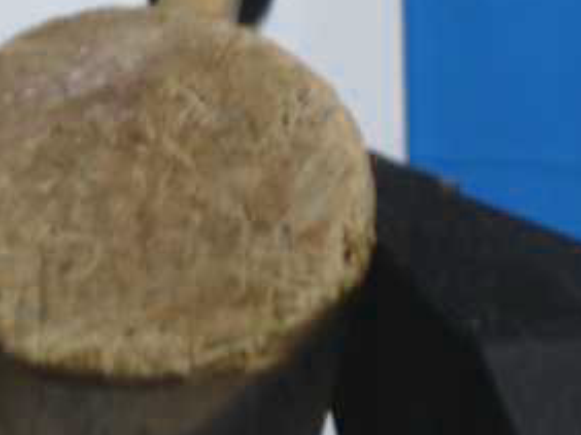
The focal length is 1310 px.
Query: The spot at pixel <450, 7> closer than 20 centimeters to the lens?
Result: No.
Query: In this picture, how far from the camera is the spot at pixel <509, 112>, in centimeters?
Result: Around 41.9 centimeters.
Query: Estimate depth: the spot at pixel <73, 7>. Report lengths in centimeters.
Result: Around 42.5 centimeters.
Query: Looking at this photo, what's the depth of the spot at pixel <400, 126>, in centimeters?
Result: Around 40.8 centimeters.
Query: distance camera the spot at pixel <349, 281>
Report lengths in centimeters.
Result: Around 10.9 centimeters.
